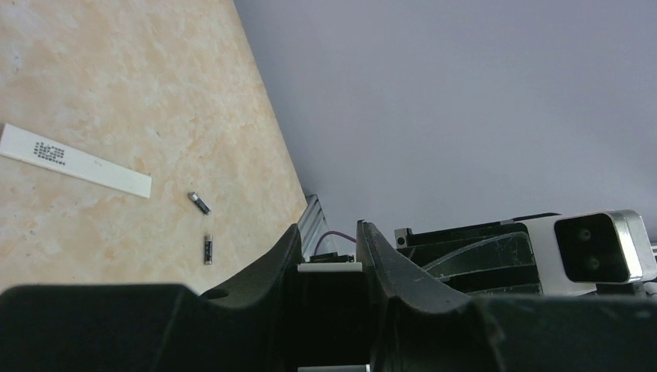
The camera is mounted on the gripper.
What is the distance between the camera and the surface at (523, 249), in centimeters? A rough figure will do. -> 21
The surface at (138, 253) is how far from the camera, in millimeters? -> 383
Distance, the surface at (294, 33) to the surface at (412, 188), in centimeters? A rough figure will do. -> 48
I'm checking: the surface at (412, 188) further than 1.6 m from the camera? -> No.
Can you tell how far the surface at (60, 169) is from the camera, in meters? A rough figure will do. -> 0.32
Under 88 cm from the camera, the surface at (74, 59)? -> Yes.
